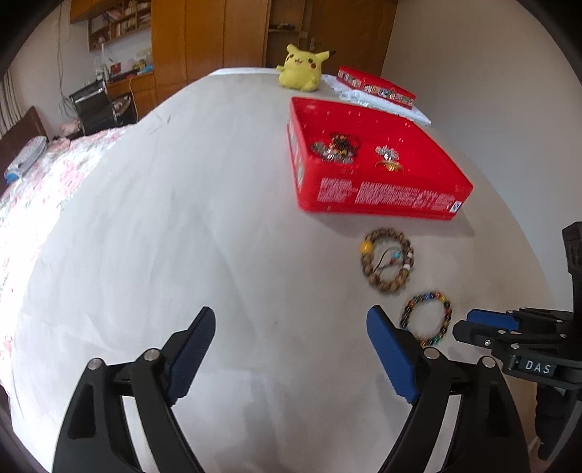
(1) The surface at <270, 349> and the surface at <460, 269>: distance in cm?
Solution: 24.9 centimeters.
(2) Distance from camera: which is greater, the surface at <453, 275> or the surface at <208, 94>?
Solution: The surface at <208, 94>.
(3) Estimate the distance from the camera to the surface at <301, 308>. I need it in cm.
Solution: 18.1 centimeters.
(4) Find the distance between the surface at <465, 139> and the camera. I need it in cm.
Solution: 97.3 centimeters.
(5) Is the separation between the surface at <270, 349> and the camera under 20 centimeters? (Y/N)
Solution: Y.
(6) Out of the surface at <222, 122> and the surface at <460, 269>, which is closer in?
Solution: The surface at <460, 269>.
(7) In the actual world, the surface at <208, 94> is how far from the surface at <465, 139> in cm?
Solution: 144.9 centimeters.
